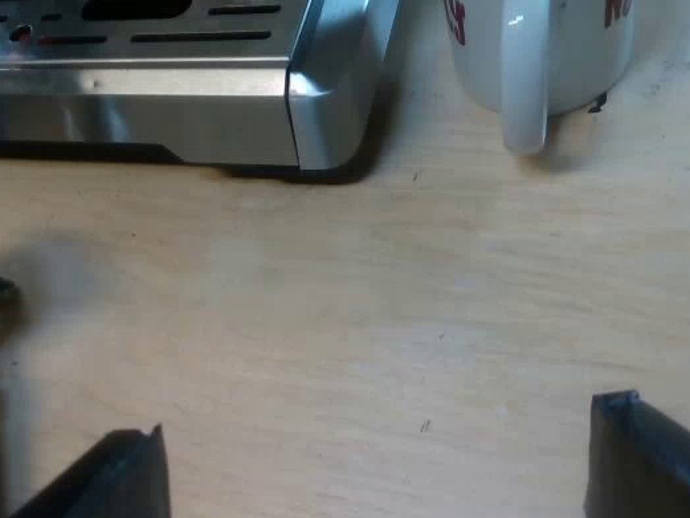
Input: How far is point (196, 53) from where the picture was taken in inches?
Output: 13.7 in
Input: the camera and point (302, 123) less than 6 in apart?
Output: No
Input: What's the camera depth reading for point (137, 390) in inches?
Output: 13.1 in
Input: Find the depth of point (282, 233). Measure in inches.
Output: 14.2 in
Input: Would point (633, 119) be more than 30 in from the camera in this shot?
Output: No
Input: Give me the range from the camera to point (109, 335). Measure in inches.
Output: 13.8 in
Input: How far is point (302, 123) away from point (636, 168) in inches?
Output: 5.5 in
